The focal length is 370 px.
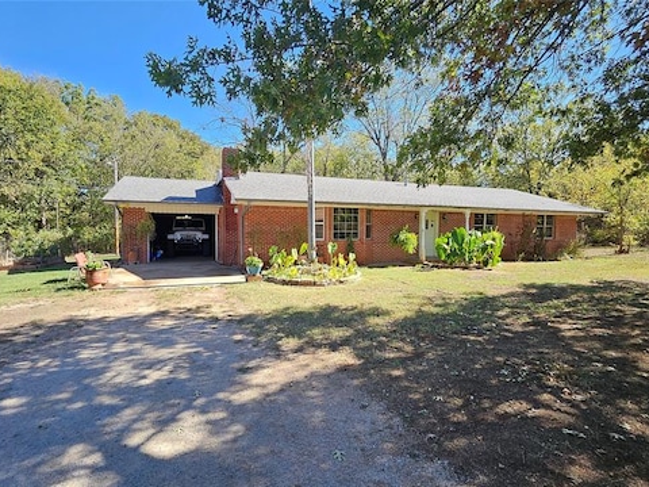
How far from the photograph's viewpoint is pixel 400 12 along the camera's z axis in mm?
4200

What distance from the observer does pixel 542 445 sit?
288 cm

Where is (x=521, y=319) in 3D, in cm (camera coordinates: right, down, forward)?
(353, 138, 680)

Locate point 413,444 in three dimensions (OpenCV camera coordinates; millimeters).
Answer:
(684, 1564, 2912)

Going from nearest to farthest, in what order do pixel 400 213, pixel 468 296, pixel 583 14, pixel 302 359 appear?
pixel 302 359, pixel 583 14, pixel 468 296, pixel 400 213

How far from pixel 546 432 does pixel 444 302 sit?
17.3 feet

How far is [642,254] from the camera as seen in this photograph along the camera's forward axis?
19.5m

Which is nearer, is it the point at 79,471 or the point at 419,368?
the point at 79,471

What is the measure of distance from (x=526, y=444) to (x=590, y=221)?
29.1 m

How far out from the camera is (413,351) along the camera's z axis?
5.09 m

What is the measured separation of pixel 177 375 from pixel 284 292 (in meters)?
5.01

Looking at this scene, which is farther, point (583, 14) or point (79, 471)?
point (583, 14)

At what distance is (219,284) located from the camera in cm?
1029

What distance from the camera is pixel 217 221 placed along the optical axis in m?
15.8

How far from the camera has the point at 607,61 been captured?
6419 mm

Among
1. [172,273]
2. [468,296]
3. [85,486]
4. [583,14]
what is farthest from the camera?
[172,273]

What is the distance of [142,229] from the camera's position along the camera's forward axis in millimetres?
14194

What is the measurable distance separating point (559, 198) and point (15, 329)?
3166 cm

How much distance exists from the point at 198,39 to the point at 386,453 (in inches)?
162

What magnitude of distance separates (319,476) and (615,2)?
302 inches

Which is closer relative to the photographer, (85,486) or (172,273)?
(85,486)

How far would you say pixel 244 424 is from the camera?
3.20 m

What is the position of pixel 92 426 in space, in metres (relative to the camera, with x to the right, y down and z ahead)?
(-1.99, 1.57, 3.12)
